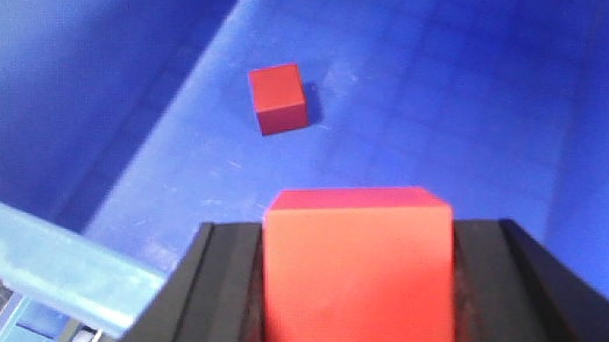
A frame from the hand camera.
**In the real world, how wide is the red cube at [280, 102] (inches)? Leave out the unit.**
1.4

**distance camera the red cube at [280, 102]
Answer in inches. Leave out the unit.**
15.7

